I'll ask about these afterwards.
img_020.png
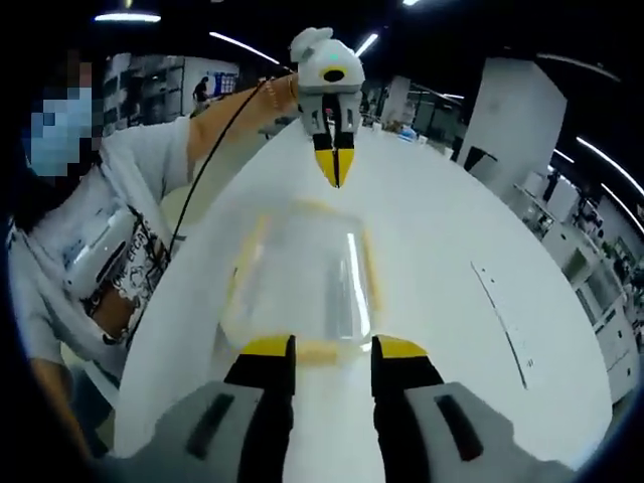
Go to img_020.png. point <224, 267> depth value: 0.281 m.
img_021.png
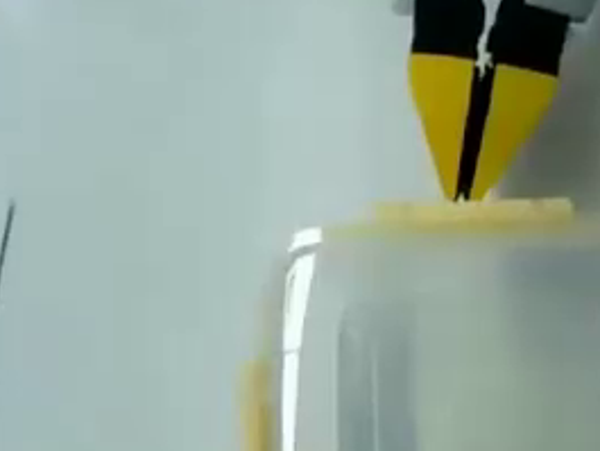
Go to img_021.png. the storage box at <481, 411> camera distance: 0.183 m.
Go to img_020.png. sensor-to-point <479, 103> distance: 2.184 m.
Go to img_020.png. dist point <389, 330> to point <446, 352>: 0.091 m.
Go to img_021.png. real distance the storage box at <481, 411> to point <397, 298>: 0.064 m.
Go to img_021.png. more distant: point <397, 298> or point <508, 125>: Point <397, 298>.
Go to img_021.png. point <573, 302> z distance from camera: 0.186 m.
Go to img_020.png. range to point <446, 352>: 0.229 m.
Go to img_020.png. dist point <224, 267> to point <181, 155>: 0.250 m.
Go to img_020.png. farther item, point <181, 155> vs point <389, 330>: Point <181, 155>.
